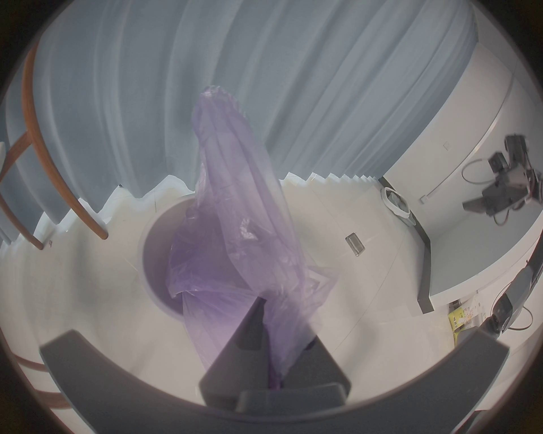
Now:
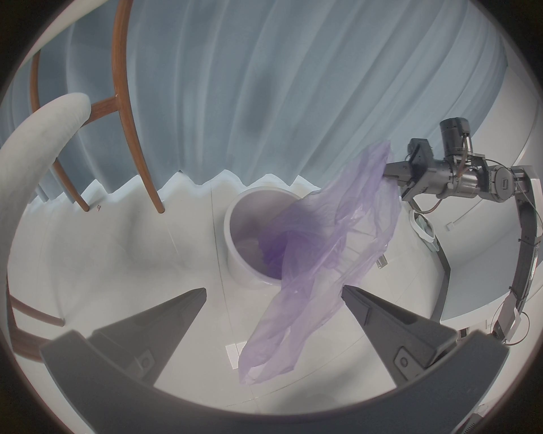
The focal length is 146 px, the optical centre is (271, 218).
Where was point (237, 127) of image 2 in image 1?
[169, 124]
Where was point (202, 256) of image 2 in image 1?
hidden
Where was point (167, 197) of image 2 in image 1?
[110, 218]
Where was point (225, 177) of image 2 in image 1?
[170, 183]
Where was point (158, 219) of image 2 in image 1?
[103, 247]
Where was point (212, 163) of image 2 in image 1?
[149, 171]
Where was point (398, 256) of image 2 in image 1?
[376, 238]
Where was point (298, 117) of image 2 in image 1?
[240, 102]
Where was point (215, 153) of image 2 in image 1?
[149, 159]
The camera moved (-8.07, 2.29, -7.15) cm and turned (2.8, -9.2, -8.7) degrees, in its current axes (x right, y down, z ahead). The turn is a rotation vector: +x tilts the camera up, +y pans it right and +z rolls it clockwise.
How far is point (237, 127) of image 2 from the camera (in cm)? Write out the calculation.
Same point in image 1: (169, 124)
Lens distortion: too large to triangulate
Depth ≈ 46.2 cm
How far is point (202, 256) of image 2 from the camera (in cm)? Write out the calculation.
Same point in image 1: hidden, so can't triangulate
Depth ≈ 43.0 cm
